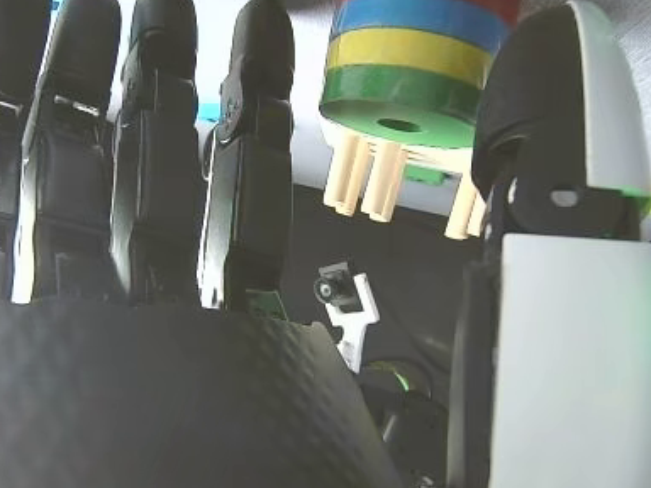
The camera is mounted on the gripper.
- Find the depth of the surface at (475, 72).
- It's 13 centimetres away.
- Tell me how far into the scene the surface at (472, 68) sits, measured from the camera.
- 13 centimetres from the camera.
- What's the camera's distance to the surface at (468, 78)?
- 13 centimetres or so.
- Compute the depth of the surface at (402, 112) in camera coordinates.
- Depth: 14 centimetres.
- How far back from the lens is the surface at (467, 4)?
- Roughly 13 centimetres from the viewpoint.
